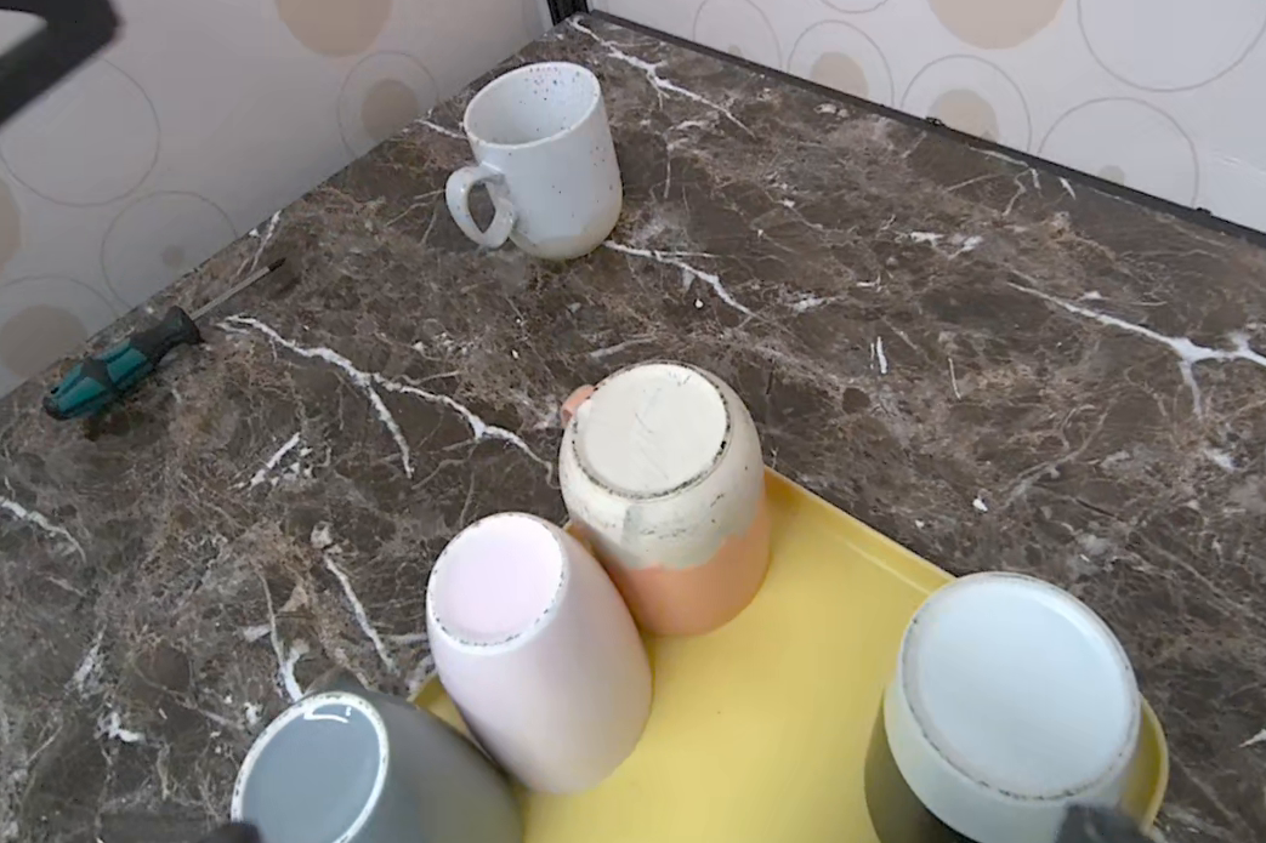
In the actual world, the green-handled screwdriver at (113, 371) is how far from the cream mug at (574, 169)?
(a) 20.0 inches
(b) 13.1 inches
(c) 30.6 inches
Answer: b
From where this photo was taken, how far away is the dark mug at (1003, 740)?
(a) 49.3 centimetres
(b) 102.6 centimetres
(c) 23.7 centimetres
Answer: c
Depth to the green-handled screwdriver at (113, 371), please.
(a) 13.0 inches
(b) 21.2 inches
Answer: b
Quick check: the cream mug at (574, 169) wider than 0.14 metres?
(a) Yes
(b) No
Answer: b
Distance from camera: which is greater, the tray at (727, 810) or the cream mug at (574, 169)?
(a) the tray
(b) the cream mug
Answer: b
